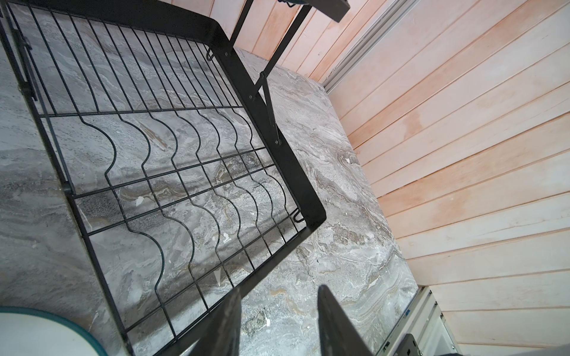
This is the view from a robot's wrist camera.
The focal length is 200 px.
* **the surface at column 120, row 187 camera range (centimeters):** 24
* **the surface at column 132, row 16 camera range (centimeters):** 30
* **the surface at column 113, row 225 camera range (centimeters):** 20
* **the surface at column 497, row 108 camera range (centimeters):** 49
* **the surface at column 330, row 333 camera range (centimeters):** 7
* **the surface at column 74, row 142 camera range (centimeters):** 23
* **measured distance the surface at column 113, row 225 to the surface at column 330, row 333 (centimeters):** 23
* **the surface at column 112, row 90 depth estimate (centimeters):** 28
